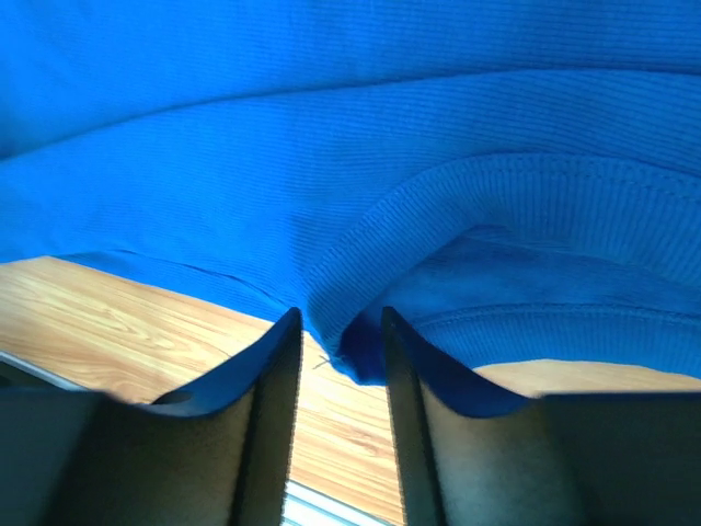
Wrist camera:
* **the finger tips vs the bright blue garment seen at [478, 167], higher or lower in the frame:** lower
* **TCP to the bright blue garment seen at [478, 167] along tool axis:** 1.7 cm
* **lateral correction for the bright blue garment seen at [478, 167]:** right
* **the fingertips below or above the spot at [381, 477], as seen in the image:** above
